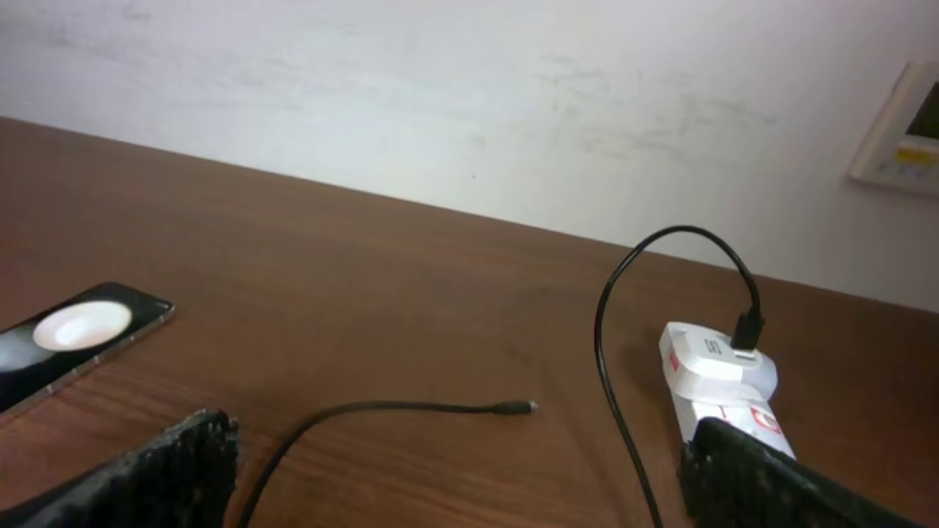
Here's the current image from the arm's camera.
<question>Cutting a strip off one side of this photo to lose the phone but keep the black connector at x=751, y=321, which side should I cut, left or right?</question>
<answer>Left</answer>
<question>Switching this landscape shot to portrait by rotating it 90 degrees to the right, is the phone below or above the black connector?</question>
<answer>Above</answer>
